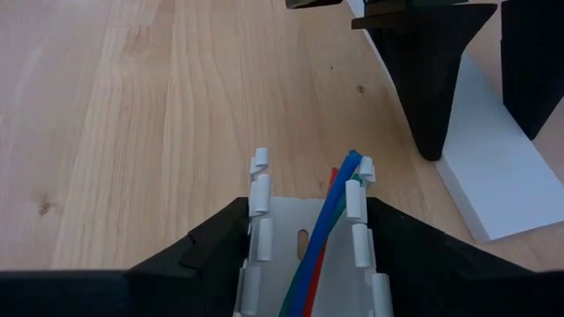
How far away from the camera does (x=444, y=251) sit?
65mm

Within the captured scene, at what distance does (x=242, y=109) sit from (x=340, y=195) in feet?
0.245

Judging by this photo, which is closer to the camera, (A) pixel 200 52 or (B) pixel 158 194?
(B) pixel 158 194

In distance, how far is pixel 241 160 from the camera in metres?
0.142

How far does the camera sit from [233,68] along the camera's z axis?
16.8cm

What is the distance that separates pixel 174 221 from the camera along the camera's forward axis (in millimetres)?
128

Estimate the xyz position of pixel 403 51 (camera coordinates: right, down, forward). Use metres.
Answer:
(0.054, -0.050, 0.128)

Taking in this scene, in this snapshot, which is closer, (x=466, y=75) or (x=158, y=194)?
(x=158, y=194)

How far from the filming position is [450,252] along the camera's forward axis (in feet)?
0.212

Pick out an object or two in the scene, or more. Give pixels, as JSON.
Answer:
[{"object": "cables", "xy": [328, 221]}, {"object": "slotted duct", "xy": [308, 256]}]

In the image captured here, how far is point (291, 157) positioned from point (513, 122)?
0.123 metres

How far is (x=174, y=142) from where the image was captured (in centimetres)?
14.6

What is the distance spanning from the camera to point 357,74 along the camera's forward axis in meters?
0.170

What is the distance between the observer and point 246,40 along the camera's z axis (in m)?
0.178

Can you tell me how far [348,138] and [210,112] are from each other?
75mm

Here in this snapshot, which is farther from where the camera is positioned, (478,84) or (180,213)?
(478,84)

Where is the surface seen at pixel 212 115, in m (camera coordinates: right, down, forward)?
(-0.038, -0.024, 0.153)

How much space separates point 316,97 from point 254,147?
47 mm
